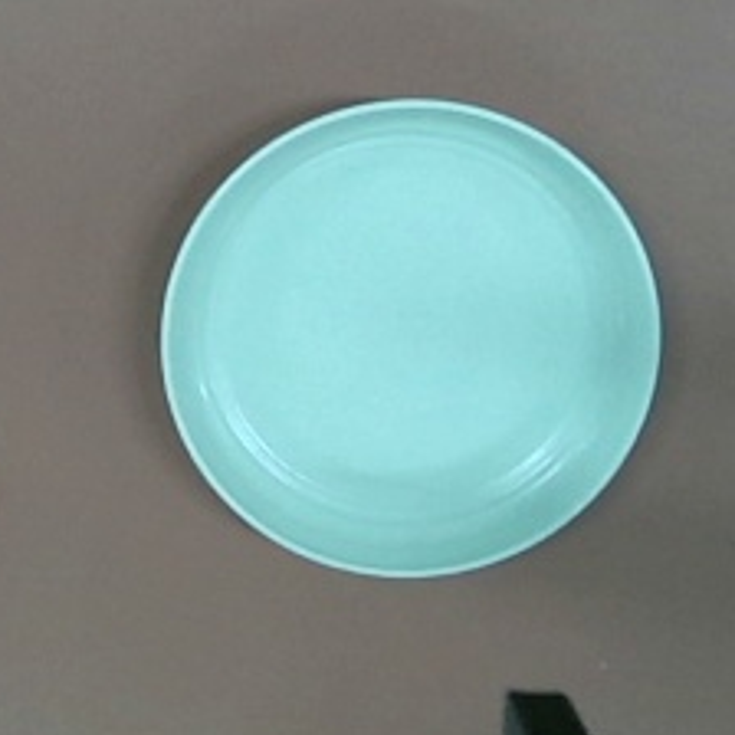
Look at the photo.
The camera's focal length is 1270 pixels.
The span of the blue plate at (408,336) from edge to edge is 19.7 centimeters.
